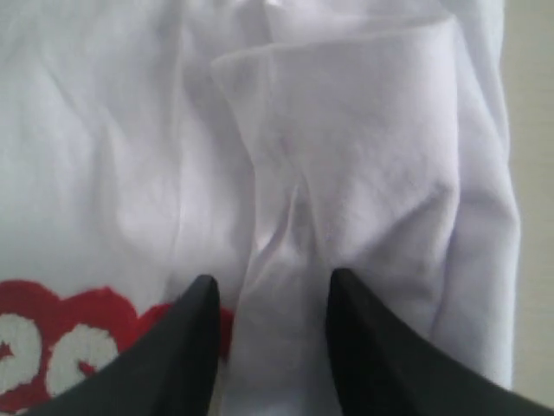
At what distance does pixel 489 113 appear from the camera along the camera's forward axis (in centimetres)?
12.2

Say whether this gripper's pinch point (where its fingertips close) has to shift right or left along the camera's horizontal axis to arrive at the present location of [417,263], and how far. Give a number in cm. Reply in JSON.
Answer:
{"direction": "right", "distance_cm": 3.7}

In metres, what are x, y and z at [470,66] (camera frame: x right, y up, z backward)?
(0.056, 0.036, -0.124)

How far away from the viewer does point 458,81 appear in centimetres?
12.3

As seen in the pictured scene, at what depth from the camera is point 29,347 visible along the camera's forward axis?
0.476 feet

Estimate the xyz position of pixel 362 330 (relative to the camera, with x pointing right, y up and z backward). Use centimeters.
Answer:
(1.8, -2.9, -8.9)

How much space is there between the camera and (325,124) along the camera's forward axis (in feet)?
0.39

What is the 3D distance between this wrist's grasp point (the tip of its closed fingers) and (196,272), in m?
0.03

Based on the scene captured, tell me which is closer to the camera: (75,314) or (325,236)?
(325,236)

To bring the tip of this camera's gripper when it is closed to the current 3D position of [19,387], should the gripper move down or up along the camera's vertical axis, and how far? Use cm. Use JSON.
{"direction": "down", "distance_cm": 3.4}

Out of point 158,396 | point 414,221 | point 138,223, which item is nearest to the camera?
point 158,396

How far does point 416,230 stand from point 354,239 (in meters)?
0.02

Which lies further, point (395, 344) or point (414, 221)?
point (414, 221)

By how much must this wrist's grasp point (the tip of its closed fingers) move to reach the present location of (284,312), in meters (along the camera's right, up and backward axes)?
(0.003, 0.000, 0.007)

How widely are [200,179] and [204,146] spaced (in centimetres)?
1.1

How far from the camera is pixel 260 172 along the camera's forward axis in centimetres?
12.4

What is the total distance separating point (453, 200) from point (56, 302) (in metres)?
0.13

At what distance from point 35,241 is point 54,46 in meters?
0.07

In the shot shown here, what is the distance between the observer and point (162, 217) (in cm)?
13.5

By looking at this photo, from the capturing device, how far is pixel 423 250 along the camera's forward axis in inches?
4.33

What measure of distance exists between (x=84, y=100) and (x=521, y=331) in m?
0.15

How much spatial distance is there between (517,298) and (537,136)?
1.82 inches

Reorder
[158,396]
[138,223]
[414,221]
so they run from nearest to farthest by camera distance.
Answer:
[158,396]
[414,221]
[138,223]

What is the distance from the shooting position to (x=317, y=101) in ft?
0.41

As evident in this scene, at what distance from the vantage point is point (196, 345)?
0.284 ft

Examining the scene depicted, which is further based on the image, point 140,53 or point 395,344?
point 140,53

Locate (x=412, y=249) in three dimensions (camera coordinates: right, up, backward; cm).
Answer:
(3.5, -1.5, -11.0)
